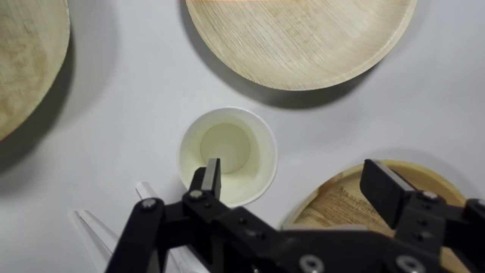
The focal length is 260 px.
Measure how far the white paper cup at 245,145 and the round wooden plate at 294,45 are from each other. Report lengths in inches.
4.8 in or so.
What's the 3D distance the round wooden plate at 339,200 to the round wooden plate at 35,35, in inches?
Around 14.4 in.
